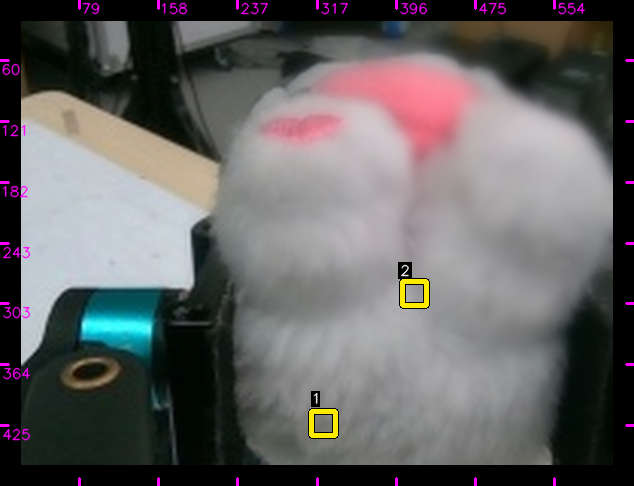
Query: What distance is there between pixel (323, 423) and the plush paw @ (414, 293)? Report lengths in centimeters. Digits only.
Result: 2.0
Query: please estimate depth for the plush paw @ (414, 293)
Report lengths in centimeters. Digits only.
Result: 8.2
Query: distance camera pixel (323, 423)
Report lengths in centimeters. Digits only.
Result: 8.1
